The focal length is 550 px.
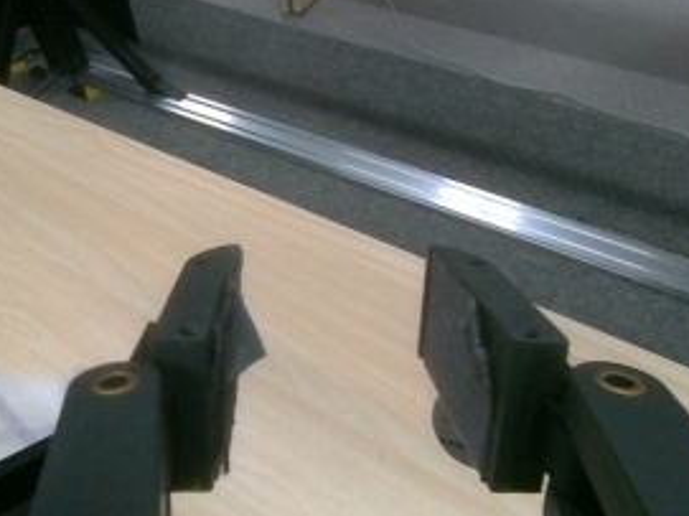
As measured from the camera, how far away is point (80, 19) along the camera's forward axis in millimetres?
1276

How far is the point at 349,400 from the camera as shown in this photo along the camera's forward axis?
30.8 centimetres

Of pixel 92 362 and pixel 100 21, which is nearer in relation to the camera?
pixel 92 362

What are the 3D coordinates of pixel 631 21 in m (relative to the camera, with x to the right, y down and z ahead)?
(0.784, -0.652, 1.604)

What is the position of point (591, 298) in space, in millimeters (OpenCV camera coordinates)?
(458, 76, 1094)

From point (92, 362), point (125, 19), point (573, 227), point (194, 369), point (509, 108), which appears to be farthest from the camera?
point (509, 108)

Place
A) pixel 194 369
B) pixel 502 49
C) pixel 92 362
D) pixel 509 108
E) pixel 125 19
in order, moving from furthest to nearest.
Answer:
1. pixel 502 49
2. pixel 509 108
3. pixel 125 19
4. pixel 92 362
5. pixel 194 369

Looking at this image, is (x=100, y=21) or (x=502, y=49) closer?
(x=100, y=21)

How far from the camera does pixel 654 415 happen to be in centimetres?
6.6

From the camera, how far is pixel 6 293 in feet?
1.116

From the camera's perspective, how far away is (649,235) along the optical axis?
1.181 meters

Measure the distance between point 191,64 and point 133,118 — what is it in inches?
9.60

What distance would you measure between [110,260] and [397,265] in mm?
191

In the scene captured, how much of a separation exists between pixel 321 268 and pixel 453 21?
1448 millimetres

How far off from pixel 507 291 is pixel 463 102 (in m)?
1.390

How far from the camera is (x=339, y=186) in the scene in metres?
1.238

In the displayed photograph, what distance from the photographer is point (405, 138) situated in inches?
52.17

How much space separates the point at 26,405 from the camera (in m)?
0.298

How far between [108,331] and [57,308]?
4.1 centimetres

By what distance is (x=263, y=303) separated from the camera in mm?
341

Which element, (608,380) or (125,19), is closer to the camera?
(608,380)

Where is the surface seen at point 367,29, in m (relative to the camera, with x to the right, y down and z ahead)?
(0.062, -0.650, 1.575)

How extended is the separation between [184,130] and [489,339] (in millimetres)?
1364
